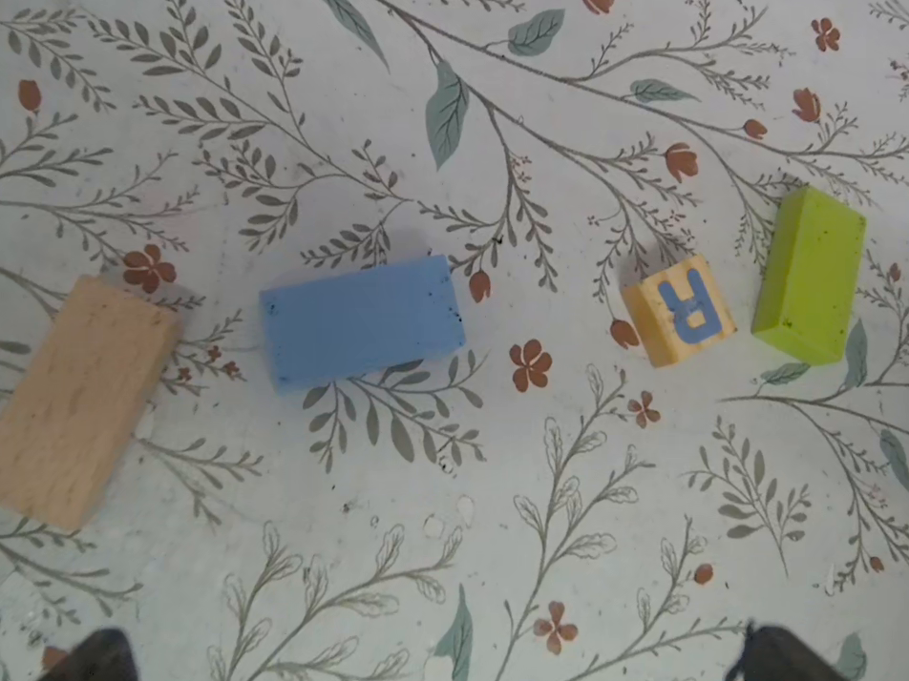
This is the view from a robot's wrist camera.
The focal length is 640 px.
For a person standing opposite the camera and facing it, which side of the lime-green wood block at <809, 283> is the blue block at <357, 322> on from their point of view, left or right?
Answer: right
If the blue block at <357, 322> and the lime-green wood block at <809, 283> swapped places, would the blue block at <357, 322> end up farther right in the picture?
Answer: yes
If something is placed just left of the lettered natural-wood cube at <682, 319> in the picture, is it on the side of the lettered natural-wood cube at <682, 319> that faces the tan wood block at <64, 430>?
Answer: yes
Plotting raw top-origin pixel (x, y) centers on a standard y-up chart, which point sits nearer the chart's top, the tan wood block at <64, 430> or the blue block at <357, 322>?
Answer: the tan wood block
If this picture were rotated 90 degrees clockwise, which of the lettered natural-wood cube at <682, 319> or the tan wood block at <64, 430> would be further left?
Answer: the tan wood block
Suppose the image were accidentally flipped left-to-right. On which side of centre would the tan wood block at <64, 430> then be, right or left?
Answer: right
